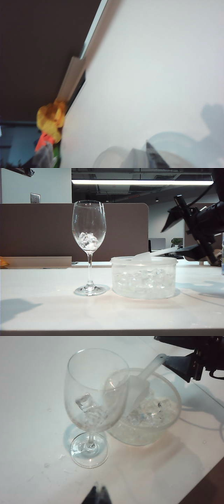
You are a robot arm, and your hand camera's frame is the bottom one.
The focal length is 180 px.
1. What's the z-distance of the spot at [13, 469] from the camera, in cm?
31.8
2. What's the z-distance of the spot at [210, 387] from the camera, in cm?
50.9
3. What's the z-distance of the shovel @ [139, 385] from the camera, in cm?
38.8
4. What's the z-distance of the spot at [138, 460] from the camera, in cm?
35.7
